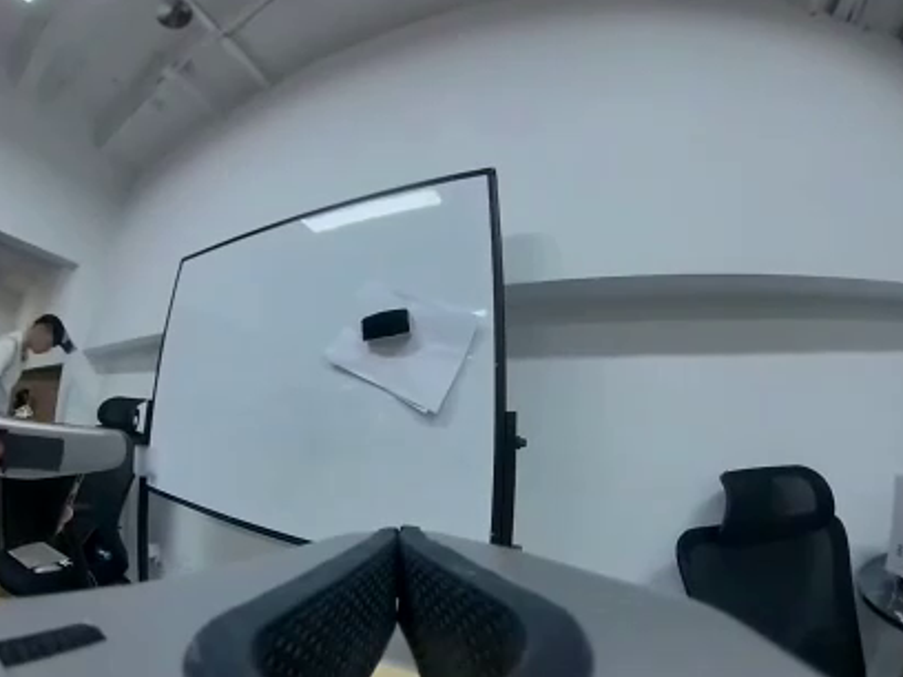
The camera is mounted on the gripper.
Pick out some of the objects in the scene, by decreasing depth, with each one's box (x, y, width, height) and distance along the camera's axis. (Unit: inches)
whiteboard: [146, 170, 356, 372]; 32.1 in
black whiteboard eraser: [361, 308, 51, 35]; 27.0 in
white paper sheet: [325, 283, 155, 133]; 26.4 in

